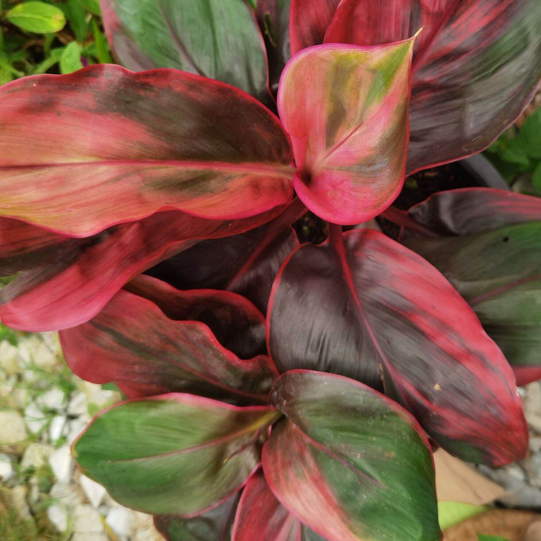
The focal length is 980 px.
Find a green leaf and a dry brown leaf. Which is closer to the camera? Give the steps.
Green leaf: pixel (172, 452), depth ≈ 56.6 cm
Dry brown leaf: pixel (469, 531), depth ≈ 80.7 cm
Compare the depths: 56.6 < 80.7
Answer: green leaf
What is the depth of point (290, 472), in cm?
55.4
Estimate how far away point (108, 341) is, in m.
0.574
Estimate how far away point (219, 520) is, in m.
0.633
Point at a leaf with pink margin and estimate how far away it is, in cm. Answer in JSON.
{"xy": [469, 3], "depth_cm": 54.5}
